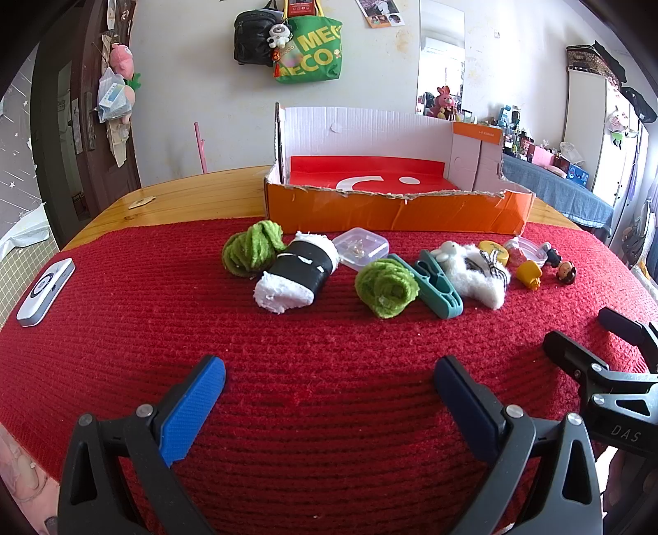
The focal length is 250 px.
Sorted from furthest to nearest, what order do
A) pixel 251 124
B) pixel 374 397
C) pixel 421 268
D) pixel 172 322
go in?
pixel 251 124 → pixel 421 268 → pixel 172 322 → pixel 374 397

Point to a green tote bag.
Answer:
(314, 45)

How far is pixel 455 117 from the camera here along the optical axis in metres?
1.027

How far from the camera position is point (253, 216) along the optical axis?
9.97 inches

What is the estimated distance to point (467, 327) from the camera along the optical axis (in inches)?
5.14

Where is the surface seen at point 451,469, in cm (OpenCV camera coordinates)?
(4.8, 7.3, 7.2)

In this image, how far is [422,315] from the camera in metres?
0.139

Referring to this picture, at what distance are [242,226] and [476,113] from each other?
1643mm

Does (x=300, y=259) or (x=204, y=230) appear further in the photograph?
(x=204, y=230)

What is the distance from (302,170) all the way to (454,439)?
1.237ft

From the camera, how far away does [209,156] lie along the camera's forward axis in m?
1.227

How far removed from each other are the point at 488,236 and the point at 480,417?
21.8 cm

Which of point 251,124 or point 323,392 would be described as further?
point 251,124

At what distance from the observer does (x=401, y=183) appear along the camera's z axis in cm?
33.6

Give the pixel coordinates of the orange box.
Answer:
(394,212)

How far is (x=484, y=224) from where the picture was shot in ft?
0.699

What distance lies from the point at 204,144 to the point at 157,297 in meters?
1.460

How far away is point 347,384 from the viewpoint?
10.7 centimetres

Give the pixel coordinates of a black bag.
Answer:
(253, 37)

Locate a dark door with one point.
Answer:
(82,123)

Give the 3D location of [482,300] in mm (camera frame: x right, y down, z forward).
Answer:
(99, 10, 143)
